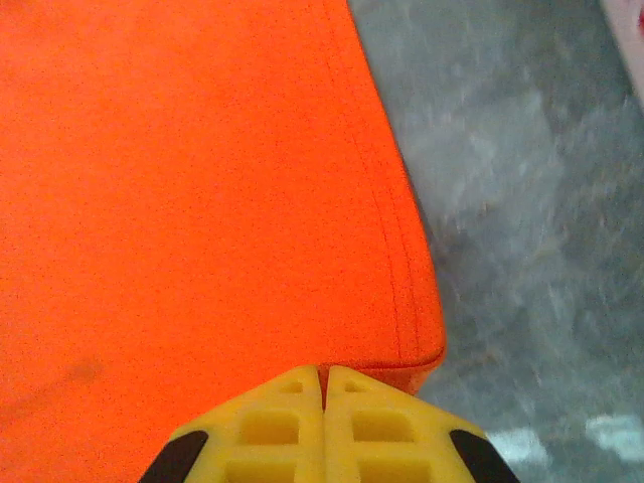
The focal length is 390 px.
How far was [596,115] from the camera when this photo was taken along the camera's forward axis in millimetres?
145

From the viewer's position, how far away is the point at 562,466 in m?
0.150

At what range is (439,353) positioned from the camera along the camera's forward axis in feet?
0.481

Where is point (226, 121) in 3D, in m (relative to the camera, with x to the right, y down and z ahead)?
(-0.048, -0.057, 0.192)

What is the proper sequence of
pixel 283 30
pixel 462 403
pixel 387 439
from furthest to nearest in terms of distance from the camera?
pixel 283 30 > pixel 462 403 > pixel 387 439

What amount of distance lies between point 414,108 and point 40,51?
0.227m

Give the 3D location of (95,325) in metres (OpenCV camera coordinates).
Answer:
(-0.128, 0.048, 0.216)

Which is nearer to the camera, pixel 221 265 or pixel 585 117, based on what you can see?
pixel 585 117

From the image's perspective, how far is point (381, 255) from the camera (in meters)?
0.165

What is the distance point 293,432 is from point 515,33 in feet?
0.537

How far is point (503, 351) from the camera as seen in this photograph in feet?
0.512

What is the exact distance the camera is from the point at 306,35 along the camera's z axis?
18.0 centimetres

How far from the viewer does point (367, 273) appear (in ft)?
0.546

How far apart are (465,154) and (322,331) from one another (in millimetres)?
96

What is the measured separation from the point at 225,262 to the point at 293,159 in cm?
5.9

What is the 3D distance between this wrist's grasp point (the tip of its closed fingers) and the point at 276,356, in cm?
9.0

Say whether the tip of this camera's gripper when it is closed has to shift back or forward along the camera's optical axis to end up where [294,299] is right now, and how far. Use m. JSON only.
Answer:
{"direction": "forward", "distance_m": 0.084}

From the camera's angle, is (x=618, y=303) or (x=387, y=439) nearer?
(x=387, y=439)

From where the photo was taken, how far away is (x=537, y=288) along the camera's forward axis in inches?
5.98

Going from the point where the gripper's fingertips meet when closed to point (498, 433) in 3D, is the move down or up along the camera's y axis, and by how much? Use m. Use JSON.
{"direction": "down", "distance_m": 0.043}

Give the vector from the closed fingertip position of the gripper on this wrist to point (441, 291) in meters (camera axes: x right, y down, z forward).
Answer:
(0.048, -0.013, 0.071)

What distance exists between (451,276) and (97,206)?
190 mm

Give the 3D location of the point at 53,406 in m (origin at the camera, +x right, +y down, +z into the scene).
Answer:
(-0.156, 0.096, 0.224)

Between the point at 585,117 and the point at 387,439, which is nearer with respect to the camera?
the point at 387,439

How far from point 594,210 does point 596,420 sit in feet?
0.257

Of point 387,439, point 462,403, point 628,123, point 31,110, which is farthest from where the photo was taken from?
point 31,110

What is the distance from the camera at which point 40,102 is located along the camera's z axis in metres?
0.233
